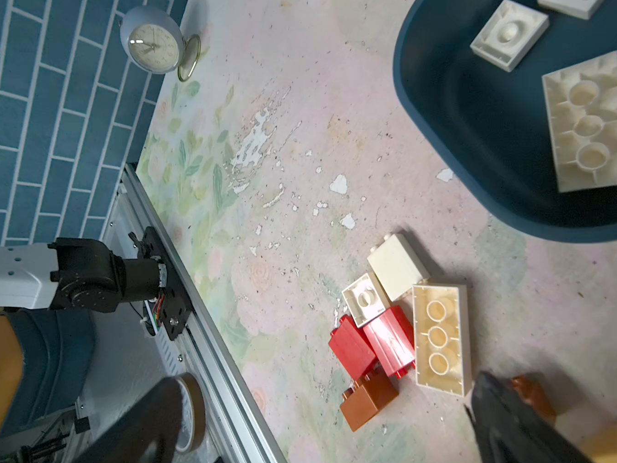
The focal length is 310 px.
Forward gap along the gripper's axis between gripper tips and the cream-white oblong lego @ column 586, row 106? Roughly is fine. 11 centimetres
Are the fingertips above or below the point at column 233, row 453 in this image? above
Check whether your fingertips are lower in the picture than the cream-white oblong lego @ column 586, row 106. yes
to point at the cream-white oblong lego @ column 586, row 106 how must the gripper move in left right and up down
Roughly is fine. right: 15 centimetres, up: 6 centimetres
